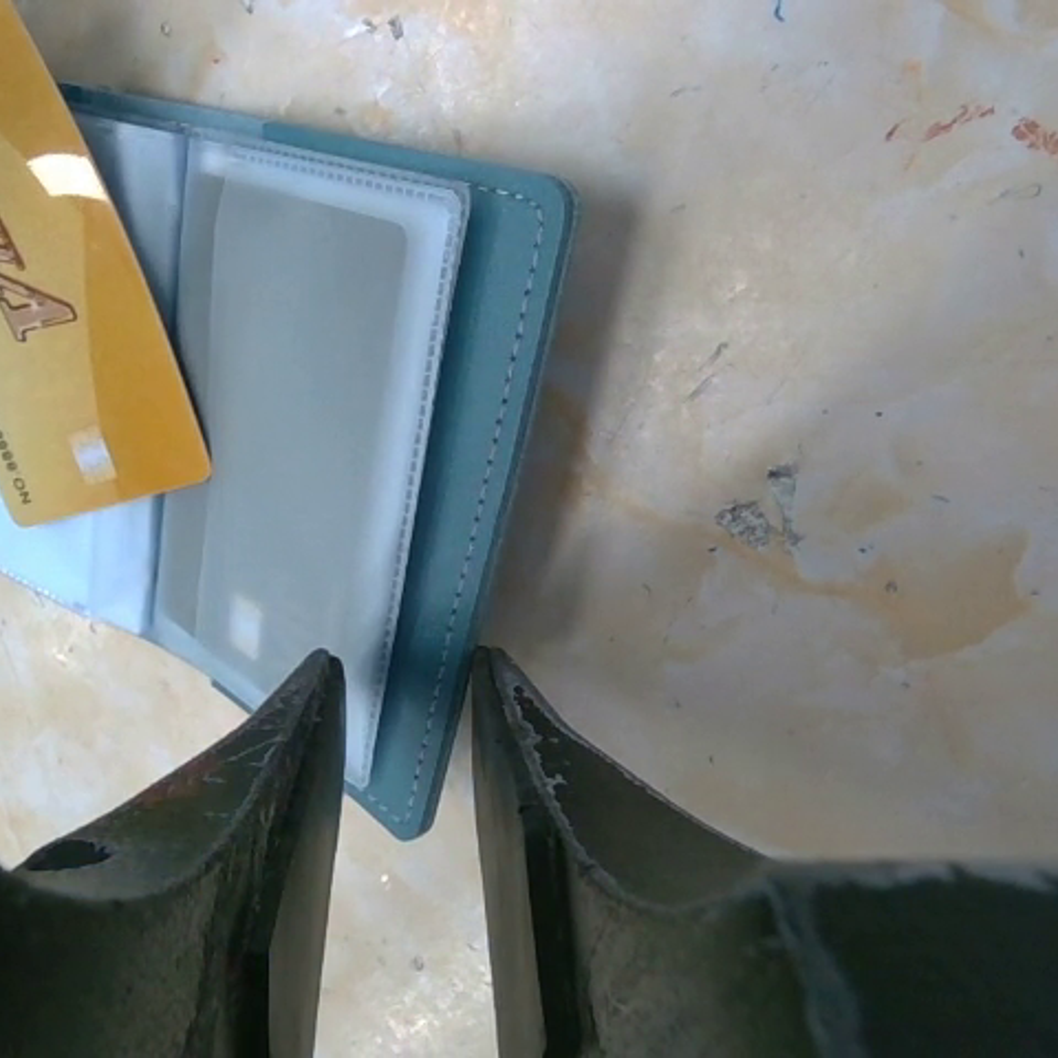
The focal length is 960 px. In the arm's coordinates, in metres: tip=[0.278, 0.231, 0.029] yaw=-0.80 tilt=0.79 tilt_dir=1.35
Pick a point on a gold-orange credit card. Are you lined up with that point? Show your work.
Gold-orange credit card: pixel (25, 298)
Going straight down, the gripper lands at: (407, 666)
Error right in the picture ≈ -0.079 m
Error up in the picture ≈ 0.056 m
Picture right, in the arm's axes = (cos(yaw), sin(yaw)) = (cos(-0.80), sin(-0.80)) = (0.697, -0.717)
Picture up, in the arm's axes = (-sin(yaw), cos(yaw)) = (0.717, 0.697)
Move = error right · picture right + error up · picture up = -0.079 · (0.697, -0.717) + 0.056 · (0.717, 0.697) = (-0.015, 0.096) m
New position = tip + move = (0.278, 0.231) + (-0.015, 0.096) = (0.263, 0.327) m
Distance to move = √((-0.015)² + 0.096²) = 0.097 m
Lined up (within 0.02 m)? 0.097 ≥ 0.02, so no
